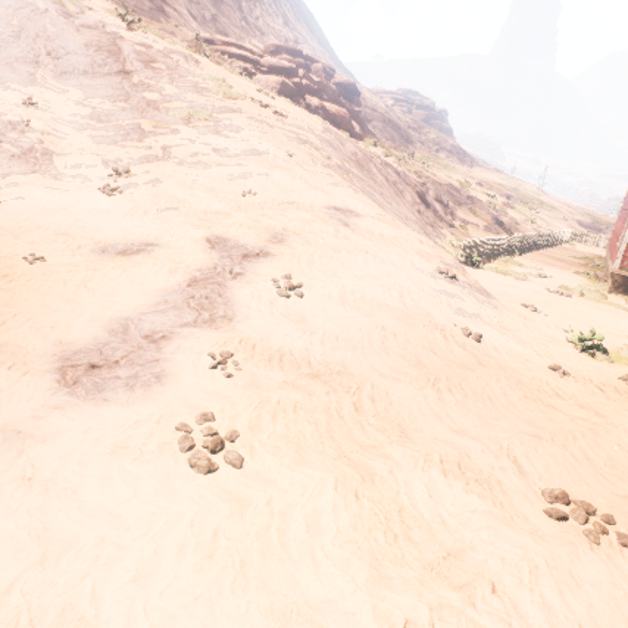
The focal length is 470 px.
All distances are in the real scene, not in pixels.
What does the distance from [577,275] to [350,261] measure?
16.4 metres

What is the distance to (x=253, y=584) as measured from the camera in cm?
356

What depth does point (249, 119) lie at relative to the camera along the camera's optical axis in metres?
16.1

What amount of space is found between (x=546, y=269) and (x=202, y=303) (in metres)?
19.3

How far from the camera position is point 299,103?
89.6ft

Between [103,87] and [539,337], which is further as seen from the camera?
[103,87]

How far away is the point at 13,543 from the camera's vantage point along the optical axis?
3493mm

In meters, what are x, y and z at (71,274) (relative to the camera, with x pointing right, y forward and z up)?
(-4.10, 7.91, 0.68)

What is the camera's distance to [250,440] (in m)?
5.06

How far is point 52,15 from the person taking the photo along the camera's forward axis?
16.8 m

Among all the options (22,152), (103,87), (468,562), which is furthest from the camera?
(103,87)

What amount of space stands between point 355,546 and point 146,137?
13.5 meters

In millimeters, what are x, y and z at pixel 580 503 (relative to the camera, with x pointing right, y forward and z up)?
(2867, 5173, -2030)

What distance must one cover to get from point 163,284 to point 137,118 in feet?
31.1

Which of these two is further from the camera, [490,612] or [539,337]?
[539,337]

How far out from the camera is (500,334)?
10.2 meters

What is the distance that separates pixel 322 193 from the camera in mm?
13229

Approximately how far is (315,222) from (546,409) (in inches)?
262

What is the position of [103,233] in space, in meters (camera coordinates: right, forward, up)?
(-4.30, 9.56, 1.67)

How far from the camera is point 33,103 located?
45.0ft

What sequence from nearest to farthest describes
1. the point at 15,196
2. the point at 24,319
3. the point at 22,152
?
the point at 24,319
the point at 15,196
the point at 22,152

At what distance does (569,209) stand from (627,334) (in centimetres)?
4904

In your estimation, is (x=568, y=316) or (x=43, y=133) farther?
(x=568, y=316)
